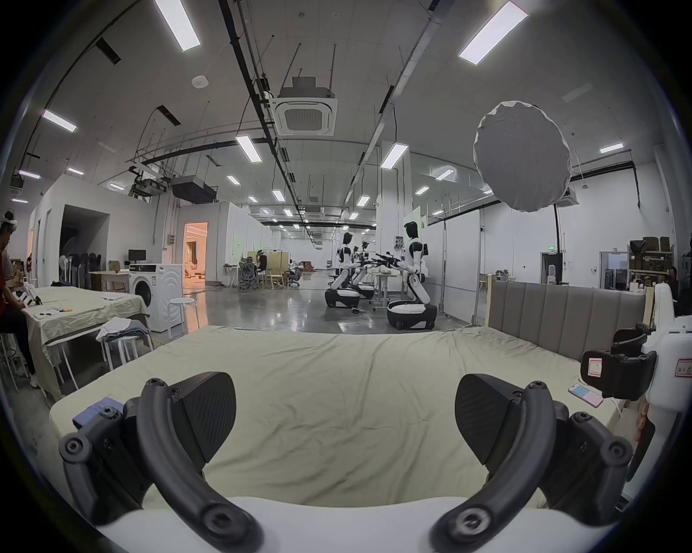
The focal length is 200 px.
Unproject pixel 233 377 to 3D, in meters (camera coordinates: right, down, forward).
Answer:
(-0.392, 0.349, 0.586)

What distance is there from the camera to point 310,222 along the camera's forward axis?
8.606 metres

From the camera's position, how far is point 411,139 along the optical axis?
5.741 m

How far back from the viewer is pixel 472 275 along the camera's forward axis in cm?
272.4

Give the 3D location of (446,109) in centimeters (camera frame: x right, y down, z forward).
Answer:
(268.0, -451.1, 382.3)

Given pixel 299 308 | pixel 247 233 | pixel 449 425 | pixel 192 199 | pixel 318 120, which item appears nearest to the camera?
pixel 449 425

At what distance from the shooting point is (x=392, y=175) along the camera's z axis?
633.2cm

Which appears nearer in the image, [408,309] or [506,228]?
[408,309]

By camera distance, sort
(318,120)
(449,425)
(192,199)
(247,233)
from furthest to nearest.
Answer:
(247,233), (192,199), (318,120), (449,425)

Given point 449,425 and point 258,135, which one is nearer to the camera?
point 449,425

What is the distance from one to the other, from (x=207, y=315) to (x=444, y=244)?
4483mm

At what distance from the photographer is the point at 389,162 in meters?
4.457

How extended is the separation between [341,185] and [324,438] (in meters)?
9.616

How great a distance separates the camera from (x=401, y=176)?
630.9 cm

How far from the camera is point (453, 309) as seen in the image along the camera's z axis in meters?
3.225

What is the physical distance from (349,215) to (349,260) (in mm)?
5426

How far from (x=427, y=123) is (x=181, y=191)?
8.027 m

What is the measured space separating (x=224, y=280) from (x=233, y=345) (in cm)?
680.6

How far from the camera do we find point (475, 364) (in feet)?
2.367

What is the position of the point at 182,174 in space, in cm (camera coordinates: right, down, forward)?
(-609.3, -382.8, 538.4)

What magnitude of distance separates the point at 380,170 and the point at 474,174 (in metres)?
4.706

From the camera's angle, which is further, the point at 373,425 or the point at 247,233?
the point at 247,233

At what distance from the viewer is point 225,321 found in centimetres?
283.9
